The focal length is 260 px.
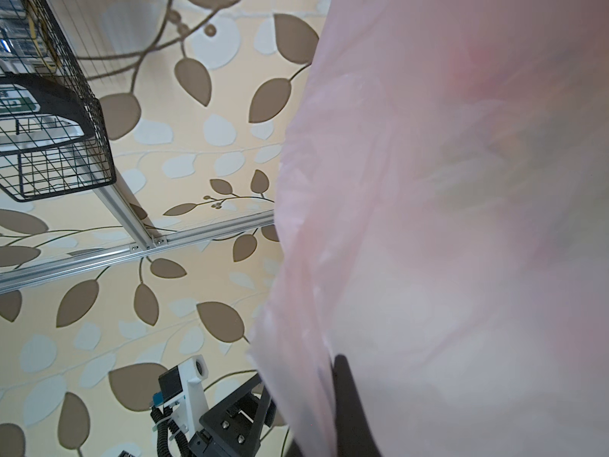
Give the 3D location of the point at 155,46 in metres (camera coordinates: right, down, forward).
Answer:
(-0.211, -0.245, 0.386)

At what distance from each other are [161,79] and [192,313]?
56.0 cm

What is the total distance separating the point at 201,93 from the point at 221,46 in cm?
8.8

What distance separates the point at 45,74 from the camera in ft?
0.876

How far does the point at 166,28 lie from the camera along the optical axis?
1.220 feet

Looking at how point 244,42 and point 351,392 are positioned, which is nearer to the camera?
point 351,392

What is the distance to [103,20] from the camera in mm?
346

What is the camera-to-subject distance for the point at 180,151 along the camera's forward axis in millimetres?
558

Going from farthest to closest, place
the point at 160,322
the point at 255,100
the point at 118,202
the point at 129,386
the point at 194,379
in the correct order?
the point at 160,322 → the point at 129,386 → the point at 118,202 → the point at 255,100 → the point at 194,379

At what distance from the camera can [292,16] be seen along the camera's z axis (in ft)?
1.321

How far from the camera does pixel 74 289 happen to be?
742 millimetres

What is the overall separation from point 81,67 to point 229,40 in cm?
20.2

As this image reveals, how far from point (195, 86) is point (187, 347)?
1.961ft

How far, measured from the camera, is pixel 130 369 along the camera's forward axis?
0.682 meters

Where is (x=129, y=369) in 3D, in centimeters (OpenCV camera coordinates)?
(-42.2, 32.2, 68.2)

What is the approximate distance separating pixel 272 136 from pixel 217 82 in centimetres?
16.9

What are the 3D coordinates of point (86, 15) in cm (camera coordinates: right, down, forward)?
(-26.4, -24.4, 33.8)

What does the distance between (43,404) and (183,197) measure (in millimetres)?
510

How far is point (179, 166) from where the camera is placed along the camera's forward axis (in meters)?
0.592

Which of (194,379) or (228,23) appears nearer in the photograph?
(194,379)

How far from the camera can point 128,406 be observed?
25.66 inches

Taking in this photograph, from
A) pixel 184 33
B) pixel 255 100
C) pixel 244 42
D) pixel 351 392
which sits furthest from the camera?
pixel 255 100

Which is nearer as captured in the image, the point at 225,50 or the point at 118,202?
the point at 225,50
